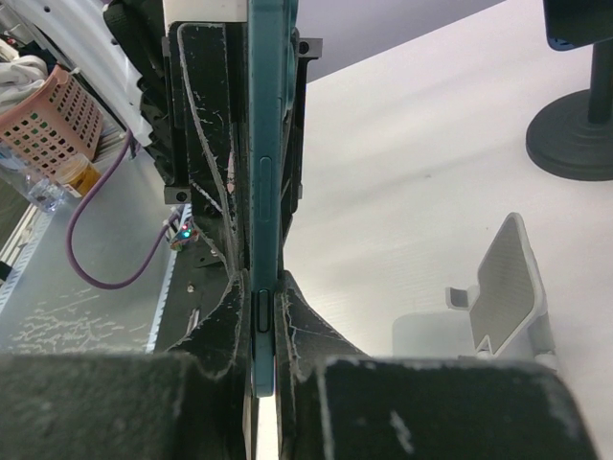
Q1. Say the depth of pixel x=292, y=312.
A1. 10.0 cm

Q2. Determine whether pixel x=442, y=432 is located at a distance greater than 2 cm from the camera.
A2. yes

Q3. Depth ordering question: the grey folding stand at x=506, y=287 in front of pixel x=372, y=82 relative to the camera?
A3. yes

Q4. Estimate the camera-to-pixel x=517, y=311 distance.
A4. 22.6 cm

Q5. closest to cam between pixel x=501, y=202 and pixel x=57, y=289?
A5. pixel x=501, y=202

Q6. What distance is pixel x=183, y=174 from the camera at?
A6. 22.8 cm

